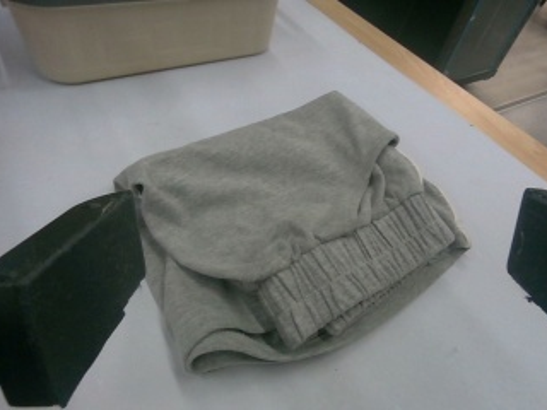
Depth reading at the spot at pixel (187, 176)? Report lengths in millimeters.
=> 269
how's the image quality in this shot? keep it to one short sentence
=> it's a bit soft and grainy, with fairly dull lighting.
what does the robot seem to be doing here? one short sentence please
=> it seems to be folding or handling a piece of clothing on a table.
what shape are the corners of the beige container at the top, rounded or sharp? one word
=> rounded
Now determine: the spot at pixel (45, 29) or the spot at pixel (212, 197), which is farther from the camera?
=> spot at pixel (45, 29)
